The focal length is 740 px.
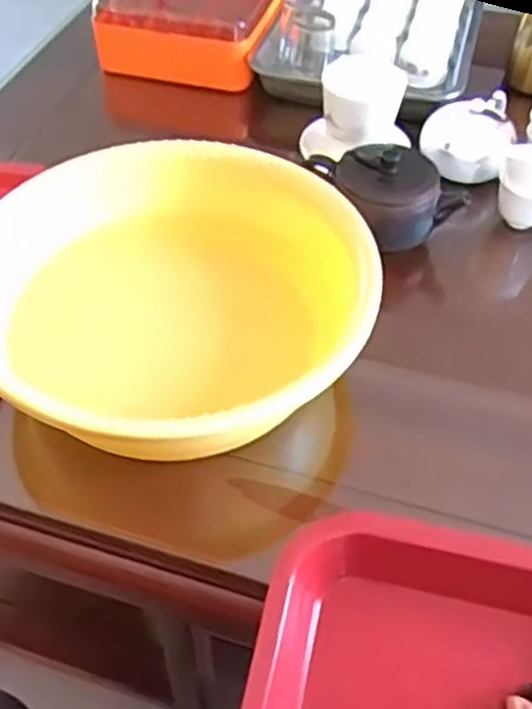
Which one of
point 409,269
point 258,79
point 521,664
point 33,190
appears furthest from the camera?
point 258,79

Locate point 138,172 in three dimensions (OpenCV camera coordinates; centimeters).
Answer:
(-10.1, -14.4, 58.0)

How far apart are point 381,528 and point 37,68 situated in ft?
2.068

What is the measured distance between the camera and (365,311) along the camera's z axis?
49.6 centimetres

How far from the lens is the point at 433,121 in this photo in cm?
71.5

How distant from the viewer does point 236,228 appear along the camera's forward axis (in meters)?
0.589

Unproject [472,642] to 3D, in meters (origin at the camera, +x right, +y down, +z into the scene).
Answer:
(0.122, 0.171, 0.443)

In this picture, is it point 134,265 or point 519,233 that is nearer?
point 134,265

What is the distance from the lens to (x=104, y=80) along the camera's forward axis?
86.4 centimetres

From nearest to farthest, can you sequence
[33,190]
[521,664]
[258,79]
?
1. [521,664]
2. [33,190]
3. [258,79]

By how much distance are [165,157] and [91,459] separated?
24.3 cm

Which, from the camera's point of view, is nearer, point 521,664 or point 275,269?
point 521,664

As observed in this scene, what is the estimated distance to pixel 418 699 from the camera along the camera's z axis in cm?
44.1

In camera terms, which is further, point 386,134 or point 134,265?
point 386,134

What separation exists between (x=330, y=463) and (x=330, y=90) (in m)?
0.333

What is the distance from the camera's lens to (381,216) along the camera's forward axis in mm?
634

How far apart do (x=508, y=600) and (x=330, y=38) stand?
0.607 meters

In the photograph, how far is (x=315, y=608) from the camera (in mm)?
447

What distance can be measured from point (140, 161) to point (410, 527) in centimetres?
34.4

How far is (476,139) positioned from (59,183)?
0.379 meters

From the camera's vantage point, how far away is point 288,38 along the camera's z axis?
816mm

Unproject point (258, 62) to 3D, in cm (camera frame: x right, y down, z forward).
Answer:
(-0.8, -31.9, 80.5)

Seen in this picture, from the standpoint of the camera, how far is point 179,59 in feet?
2.685
